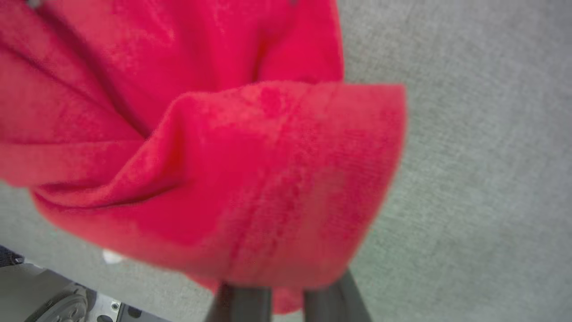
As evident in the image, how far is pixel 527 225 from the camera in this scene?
10.6 centimetres

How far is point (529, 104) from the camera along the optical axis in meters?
0.095

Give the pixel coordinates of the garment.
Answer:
[250,179]
